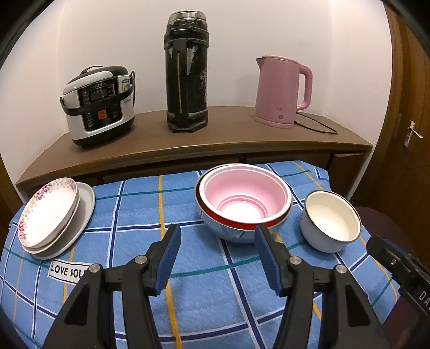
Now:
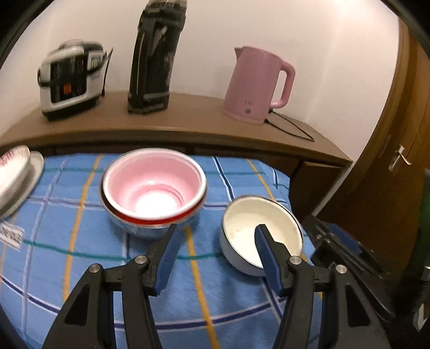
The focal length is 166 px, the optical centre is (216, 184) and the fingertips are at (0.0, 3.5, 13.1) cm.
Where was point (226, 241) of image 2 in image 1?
[312, 228]
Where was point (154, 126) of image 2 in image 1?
[205, 141]
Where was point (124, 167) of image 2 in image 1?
[209, 181]
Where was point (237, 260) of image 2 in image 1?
[324, 240]
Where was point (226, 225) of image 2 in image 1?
[310, 214]
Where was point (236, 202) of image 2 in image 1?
[308, 197]
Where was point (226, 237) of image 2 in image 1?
[314, 224]
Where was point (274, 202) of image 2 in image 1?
[332, 193]
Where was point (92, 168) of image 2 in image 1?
[157, 190]
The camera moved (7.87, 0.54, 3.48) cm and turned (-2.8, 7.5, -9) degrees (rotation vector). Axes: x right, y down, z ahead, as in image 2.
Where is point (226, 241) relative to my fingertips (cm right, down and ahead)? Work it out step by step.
In image 1: (312, 228)
Lens distortion: too large to triangulate
Estimated depth ≈ 15.6 cm
Right of the camera ≈ 1.0 cm
Down from the camera ≈ 5.6 cm
From the fingertips = (right, down, depth) - fingertips = (1.0, 5.6, 15.6) - (0.0, 3.5, 13.1) = (1.0, 2.1, 2.5) cm
Between the fingers? no
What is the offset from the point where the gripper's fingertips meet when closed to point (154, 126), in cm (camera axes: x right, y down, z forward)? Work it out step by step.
In image 1: (205, 141)
Lens distortion: too large to triangulate
Estimated depth ≈ 30.7 cm
Right of the camera ≈ -12.6 cm
Down from the camera ≈ -12.1 cm
From the fingertips = (right, down, depth) - fingertips = (-12.6, -12.1, 30.7) - (0.0, 3.5, 13.1) = (-12.6, -15.6, 17.6) cm
Between the fingers? no
